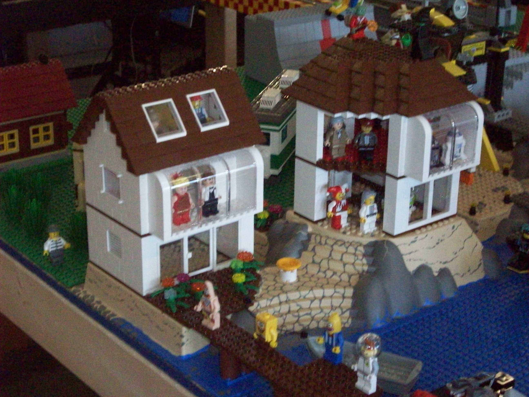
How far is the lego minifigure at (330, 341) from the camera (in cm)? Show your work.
Edge pixels: (331, 313), (338, 364)
Actual size ≈ 4.2 cm
Apparent size = √((338 - 331)² + (364 - 313)²) = 51 px
Focal length ≈ 1180 px
Depth = focal length · actual size / apparent size = 1180 · 4.2 / 51 = 97.2 cm
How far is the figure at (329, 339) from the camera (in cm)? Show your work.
Edge pixels: (331, 313), (337, 364)
Actual size ≈ 4.2 cm
Apparent size = √((337 - 331)² + (364 - 313)²) = 51 px
Depth = focal length · actual size / apparent size = 1180 · 4.2 / 51 = 97.2 cm
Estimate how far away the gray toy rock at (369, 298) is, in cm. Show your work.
Edge pixels: (371, 273), (369, 329)
Actual size ≈ 5.1 cm
Apparent size = √((371 - 369)² + (329 - 273)²) = 56 px
Depth = focal length · actual size / apparent size = 1180 · 5.1 / 56 = 107.5 cm
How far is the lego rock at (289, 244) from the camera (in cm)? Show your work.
Edge pixels: (275, 221), (275, 263)
Actual size ≈ 4.2 cm
Apparent size = 263 - 221 = 42 px
Depth = focal length · actual size / apparent size = 1180 · 4.2 / 42 = 118.0 cm
